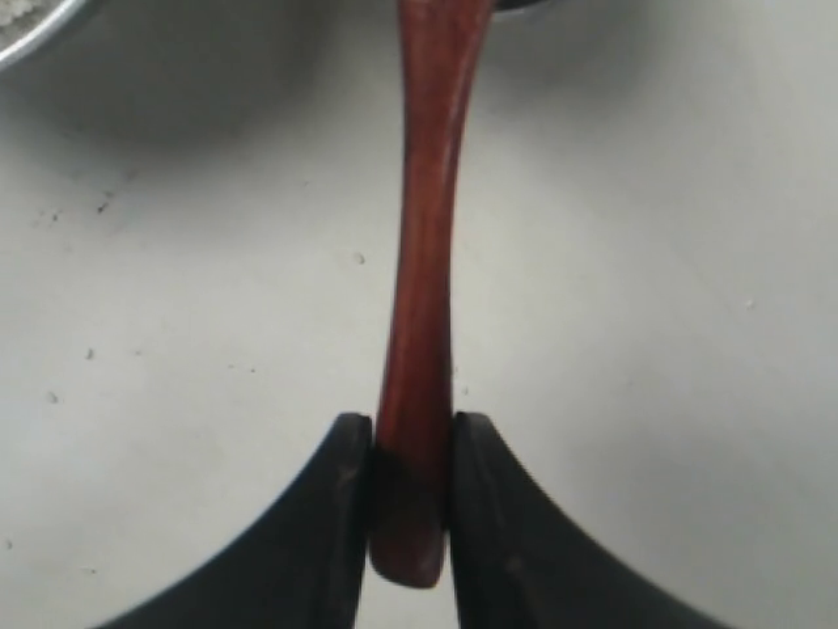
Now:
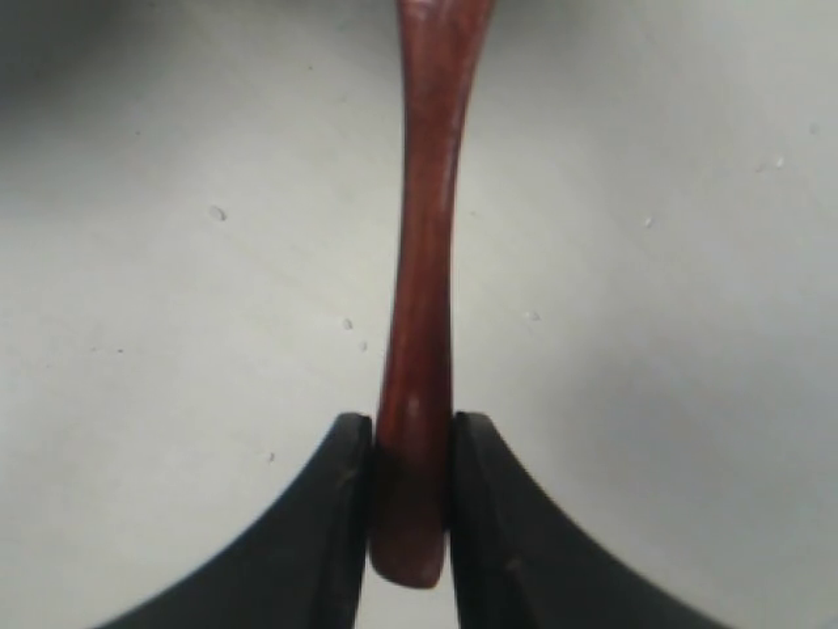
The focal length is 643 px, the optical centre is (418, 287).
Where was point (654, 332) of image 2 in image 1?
[746, 412]
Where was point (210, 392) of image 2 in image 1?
[321, 418]
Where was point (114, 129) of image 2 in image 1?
[286, 177]
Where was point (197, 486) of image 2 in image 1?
hidden
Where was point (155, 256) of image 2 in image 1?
[298, 289]
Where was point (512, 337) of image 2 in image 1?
[606, 401]
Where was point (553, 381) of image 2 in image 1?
[640, 449]
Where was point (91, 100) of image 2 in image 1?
[272, 151]
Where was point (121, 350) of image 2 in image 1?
[253, 370]
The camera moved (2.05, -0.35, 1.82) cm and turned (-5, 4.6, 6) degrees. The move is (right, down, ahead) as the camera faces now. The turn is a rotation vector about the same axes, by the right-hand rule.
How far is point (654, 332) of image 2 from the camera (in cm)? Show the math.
Same point in image 1: (746, 412)
Lens distortion: small
Corrected for the turn = (746, 412) rotated by (5, -4.6, -6) degrees = (688, 321)
Disparity in x = 688 - 654 = 34 px
Pixels from centre = 688 - 418 = 270 px
Depth = (focal length * move right - pixels from centre * move ahead) / disparity = (643 * 2.05 - 270 * 1.82) / 34 = (1318.15 - 491.4) / 34 = 826.75 / 34 = 24.3 cm
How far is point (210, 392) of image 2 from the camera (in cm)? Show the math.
Same point in image 1: (321, 418)
Lens distortion: small
Corrected for the turn = (321, 418) rotated by (5, -4.6, -6) degrees = (281, 374)
Disparity in x = 281 - 210 = 71 px
Pixels from centre = 281 - 418 = -137 px
Depth = (focal length * move right - pixels from centre * move ahead) / disparity = (643 * 2.05 - (-137) * 1.82) / 71 = (1318.15 - (-249.34)) / 71 = 1567.49 / 71 = 22.1 cm
